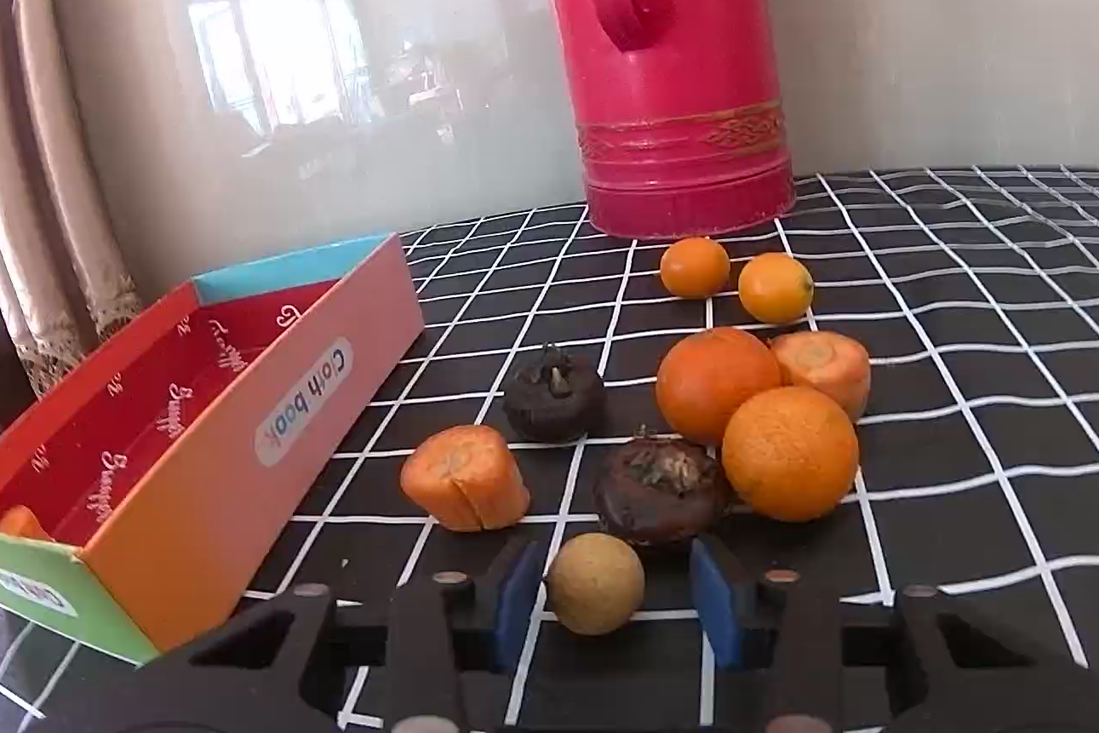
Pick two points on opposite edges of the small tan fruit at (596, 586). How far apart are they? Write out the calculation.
Physical size ≈ 2.5 cm
Opposite edges: (584, 534), (607, 632)
Size in the image = sqrt((607 - 584)^2 + (632 - 534)^2) = 101 px
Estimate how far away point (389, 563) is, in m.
0.188
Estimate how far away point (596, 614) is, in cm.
14.3
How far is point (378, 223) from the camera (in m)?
0.555
